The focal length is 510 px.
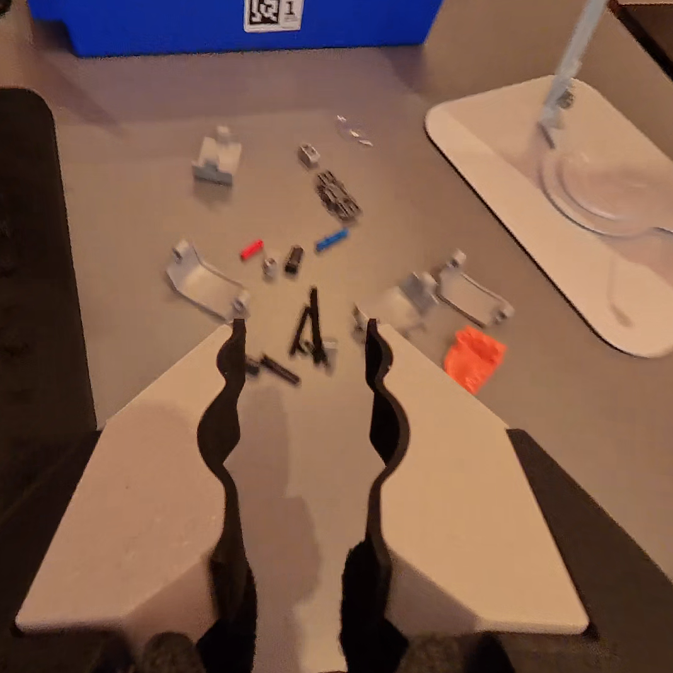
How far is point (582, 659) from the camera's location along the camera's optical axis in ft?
0.190

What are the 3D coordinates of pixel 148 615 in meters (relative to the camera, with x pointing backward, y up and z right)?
(-0.059, -0.035, -0.024)

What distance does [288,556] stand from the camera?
212 mm

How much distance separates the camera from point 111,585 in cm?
6.2

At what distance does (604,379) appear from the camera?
0.968ft

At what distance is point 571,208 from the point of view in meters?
0.354

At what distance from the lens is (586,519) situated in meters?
0.077

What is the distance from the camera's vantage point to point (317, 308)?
0.278 m

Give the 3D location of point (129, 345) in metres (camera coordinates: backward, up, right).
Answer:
(-0.248, -0.006, -0.104)

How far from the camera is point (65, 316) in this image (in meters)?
0.232

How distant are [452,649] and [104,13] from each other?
0.394m

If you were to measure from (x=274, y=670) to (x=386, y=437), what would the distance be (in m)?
0.143

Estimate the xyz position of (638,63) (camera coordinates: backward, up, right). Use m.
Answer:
(-0.480, 0.232, 0.261)

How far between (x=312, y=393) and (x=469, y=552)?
0.616 feet

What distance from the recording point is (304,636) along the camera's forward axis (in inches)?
7.75
